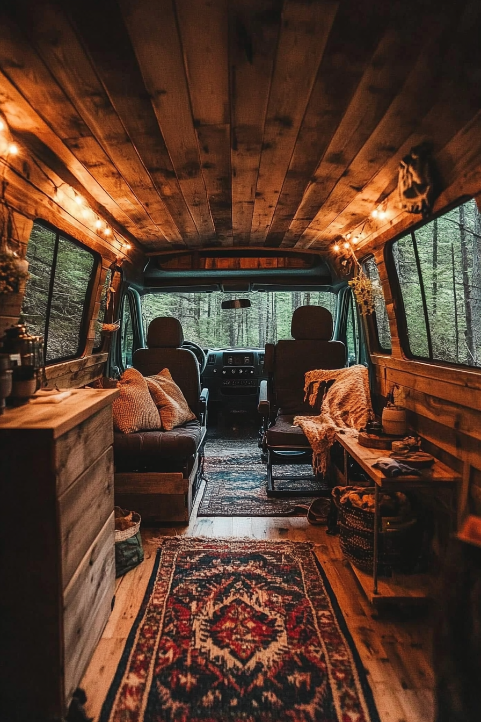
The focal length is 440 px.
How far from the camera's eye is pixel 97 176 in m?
2.65

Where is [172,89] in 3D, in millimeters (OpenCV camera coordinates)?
(-265, -1055, 1729)

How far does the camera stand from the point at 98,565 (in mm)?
1962

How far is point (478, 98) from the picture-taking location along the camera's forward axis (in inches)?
64.1

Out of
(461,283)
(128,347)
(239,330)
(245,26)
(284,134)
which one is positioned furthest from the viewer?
(239,330)

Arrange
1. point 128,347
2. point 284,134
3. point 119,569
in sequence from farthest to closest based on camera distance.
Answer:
point 128,347 → point 119,569 → point 284,134

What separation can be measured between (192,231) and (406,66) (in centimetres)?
275

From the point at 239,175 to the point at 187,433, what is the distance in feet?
6.31

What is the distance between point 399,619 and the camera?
2.21m

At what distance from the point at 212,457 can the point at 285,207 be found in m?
2.95

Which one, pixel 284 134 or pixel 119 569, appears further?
pixel 119 569

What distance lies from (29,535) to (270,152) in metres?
2.07

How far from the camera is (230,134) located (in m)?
2.13

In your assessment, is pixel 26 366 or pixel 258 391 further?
pixel 258 391

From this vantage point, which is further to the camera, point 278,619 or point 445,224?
point 445,224

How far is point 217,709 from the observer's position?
1.66 metres

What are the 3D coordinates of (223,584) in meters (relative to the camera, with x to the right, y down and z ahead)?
(-0.09, 1.25, 2.49)

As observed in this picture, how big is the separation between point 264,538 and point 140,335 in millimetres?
3446

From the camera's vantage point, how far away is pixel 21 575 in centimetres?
148

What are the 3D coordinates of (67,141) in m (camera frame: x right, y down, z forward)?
(-0.85, -1.07, 2.17)

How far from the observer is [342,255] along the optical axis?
439 cm

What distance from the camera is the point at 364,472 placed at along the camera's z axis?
3693 millimetres

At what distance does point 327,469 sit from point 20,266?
3.05 metres
